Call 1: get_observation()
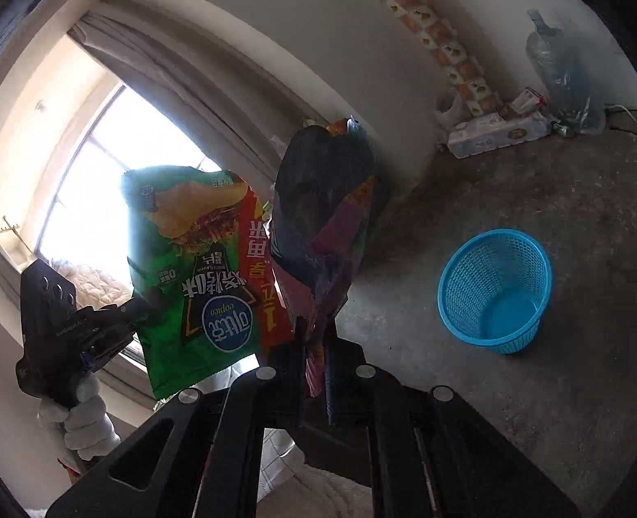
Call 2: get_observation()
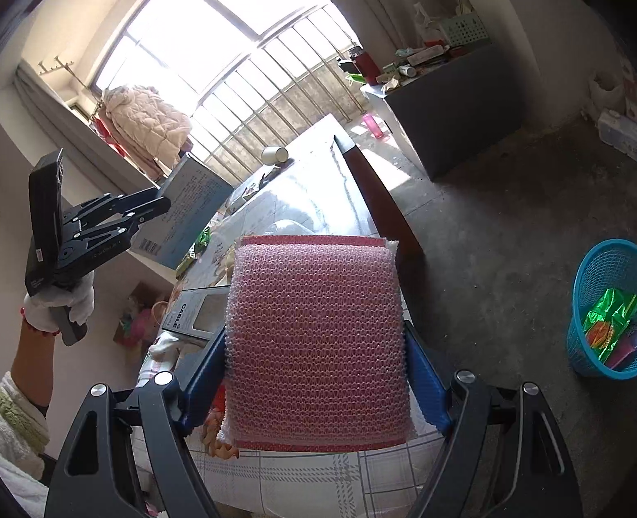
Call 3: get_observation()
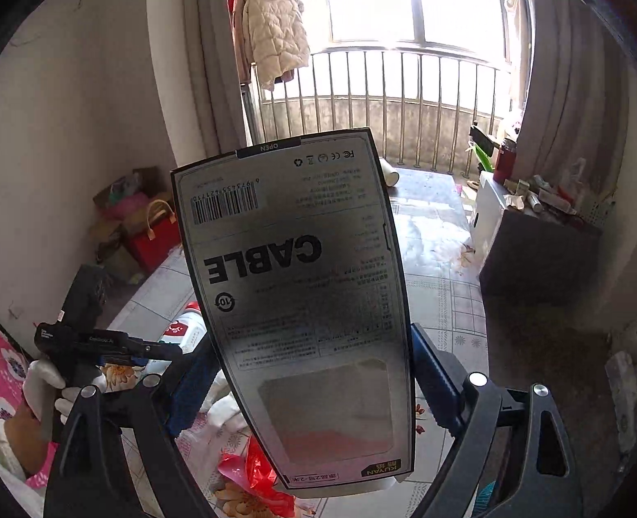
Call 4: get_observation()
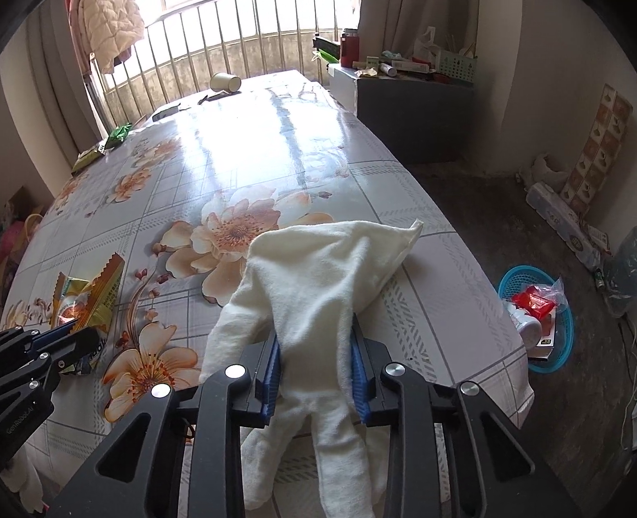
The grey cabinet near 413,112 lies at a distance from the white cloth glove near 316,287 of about 99 centimetres.
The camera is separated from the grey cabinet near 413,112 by 82 centimetres.
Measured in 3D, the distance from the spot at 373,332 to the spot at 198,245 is 13 centimetres.
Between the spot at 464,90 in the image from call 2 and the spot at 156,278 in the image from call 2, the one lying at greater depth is the spot at 156,278 in the image from call 2.
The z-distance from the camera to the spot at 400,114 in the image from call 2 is 74 centimetres.
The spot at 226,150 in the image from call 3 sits 122 centimetres from the camera.
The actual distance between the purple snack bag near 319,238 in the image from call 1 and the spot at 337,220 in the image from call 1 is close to 1 centimetre.
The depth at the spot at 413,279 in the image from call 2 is 75 centimetres.
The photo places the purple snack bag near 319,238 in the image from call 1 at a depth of 10 centimetres.
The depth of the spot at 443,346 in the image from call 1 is 61 centimetres.
